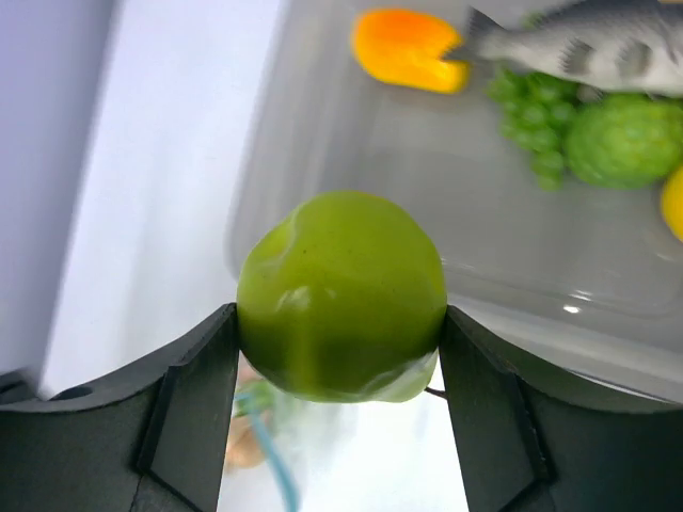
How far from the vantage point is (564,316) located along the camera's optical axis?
33.9cm

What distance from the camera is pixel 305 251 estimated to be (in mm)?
119

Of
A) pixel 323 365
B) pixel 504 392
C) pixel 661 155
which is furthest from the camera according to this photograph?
pixel 661 155

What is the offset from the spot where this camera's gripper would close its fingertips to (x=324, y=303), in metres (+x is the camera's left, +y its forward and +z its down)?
(0.004, -0.036, -0.008)

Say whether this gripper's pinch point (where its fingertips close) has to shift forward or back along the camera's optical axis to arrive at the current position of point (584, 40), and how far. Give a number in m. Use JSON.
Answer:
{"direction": "forward", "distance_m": 0.118}

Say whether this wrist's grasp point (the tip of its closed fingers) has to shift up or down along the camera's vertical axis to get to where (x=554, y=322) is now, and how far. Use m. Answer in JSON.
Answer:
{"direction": "down", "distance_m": 0.032}

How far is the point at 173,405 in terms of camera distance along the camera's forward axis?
0.09 m

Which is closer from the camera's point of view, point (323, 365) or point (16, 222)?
point (323, 365)

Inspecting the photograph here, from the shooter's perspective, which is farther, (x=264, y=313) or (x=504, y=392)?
(x=264, y=313)

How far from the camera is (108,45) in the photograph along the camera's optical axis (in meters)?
0.65

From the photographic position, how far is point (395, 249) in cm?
12.4

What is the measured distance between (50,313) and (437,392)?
63.5cm

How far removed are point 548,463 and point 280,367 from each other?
0.07 m

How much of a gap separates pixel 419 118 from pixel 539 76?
4.58 inches

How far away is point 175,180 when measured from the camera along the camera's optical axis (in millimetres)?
544

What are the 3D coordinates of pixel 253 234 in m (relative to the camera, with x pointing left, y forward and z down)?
(0.086, 0.388, -0.025)

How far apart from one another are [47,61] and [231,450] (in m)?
0.60

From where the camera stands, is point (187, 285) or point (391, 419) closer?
point (391, 419)

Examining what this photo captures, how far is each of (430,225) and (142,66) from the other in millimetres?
482

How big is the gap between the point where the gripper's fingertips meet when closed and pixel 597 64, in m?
0.25

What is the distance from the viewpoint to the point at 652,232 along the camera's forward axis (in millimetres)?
317

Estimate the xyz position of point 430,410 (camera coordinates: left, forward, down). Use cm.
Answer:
(-7.7, 38.1, 13.7)

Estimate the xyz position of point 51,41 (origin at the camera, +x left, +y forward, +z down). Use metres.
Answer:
(0.420, 0.591, -0.314)

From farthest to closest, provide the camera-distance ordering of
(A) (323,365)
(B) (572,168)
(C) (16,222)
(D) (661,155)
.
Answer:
(C) (16,222)
(B) (572,168)
(D) (661,155)
(A) (323,365)

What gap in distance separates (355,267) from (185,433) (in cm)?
5.8

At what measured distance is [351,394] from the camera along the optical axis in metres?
0.12

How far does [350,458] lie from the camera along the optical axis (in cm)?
41.1
